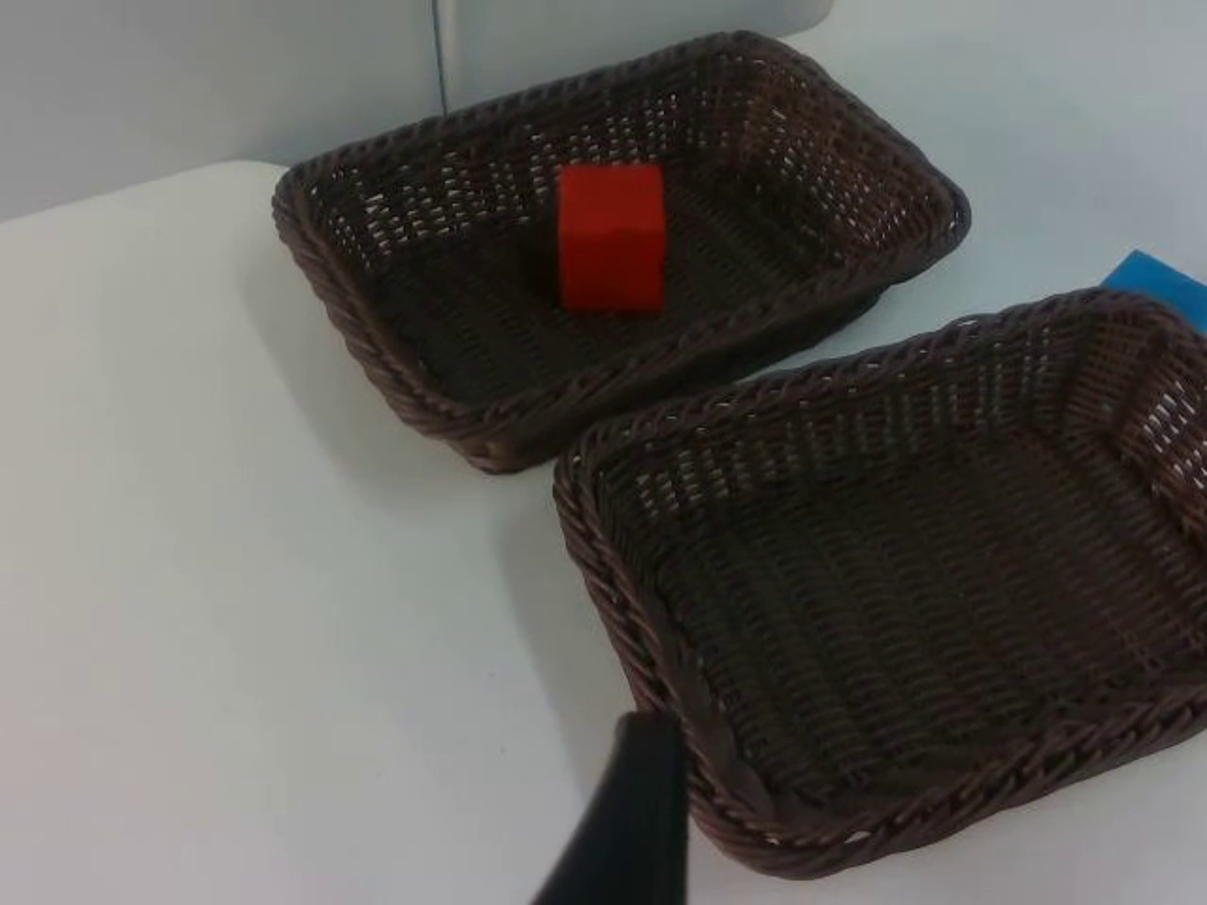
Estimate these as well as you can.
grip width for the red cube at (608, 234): 1.9 inches
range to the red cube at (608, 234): 20.7 inches
